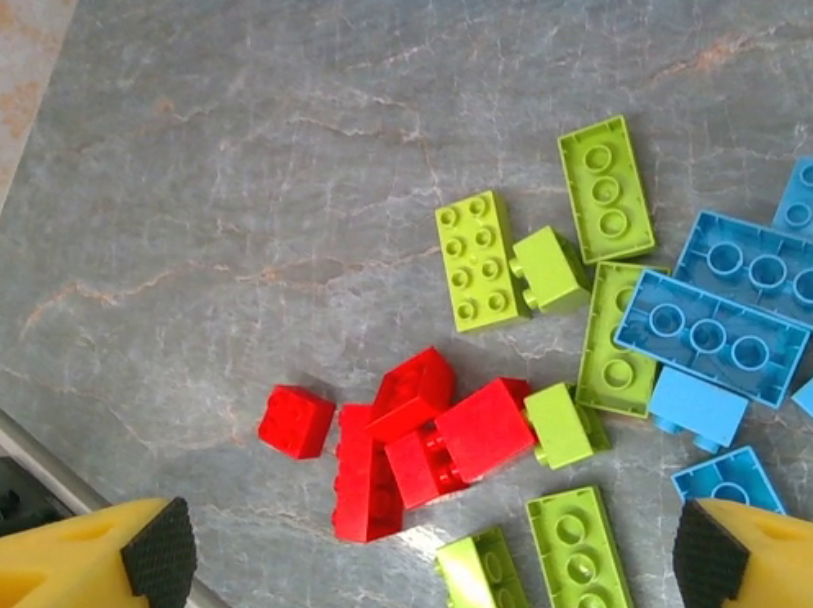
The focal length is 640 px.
**Scanning the image like a line of Arabic text, which would you come to first, the lime brick located at <607, 198> or the studs-up brick located at <295, 427>?
A) the studs-up brick B) the lime brick**
B) the lime brick

**Measuring each object's horizontal distance from the right edge of the image, which is farther, the lime brick located at <607, 198> or the studs-up brick located at <295, 427>?
A) the lime brick B) the studs-up brick**
B) the studs-up brick

